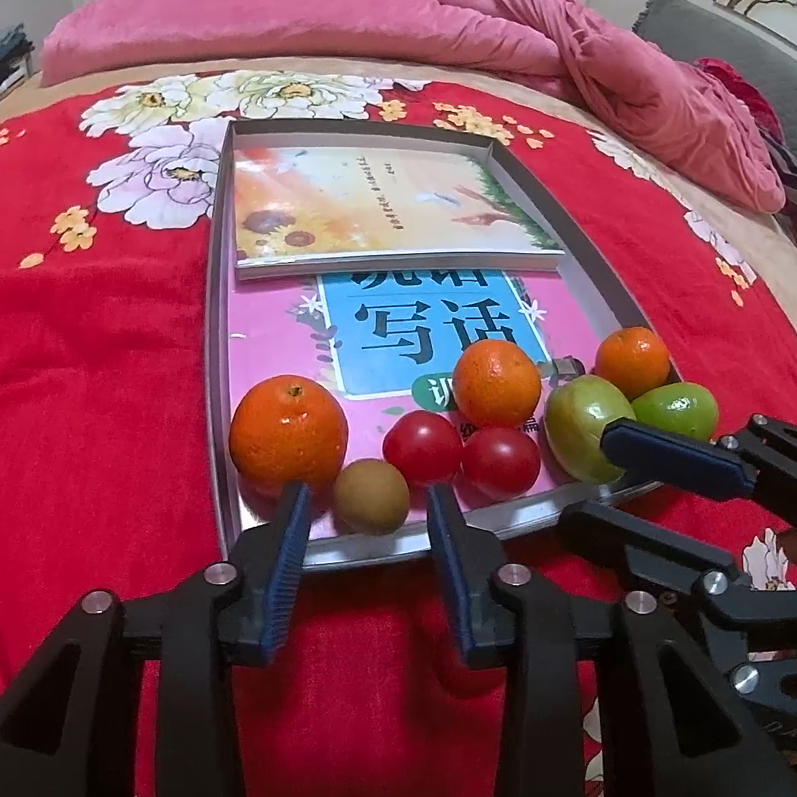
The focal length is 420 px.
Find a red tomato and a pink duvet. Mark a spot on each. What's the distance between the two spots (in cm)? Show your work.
Red tomato: pixel (421, 446), depth ~ 14.5 cm
Pink duvet: pixel (436, 29), depth ~ 49.4 cm
Gap in the image plane ~ 60.0 cm
Depth gap = 49.4 - 14.5 = 34.9 cm
Total distance = sqrt(gap in the image plane**2 + depth gap**2) = sqrt(60.0**2 + 34.9**2) = 69.4 cm
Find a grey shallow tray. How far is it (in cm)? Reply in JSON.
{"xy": [607, 304], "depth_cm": 23.0}
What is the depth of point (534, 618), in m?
0.06
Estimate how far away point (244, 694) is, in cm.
10.9
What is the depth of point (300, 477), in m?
0.13
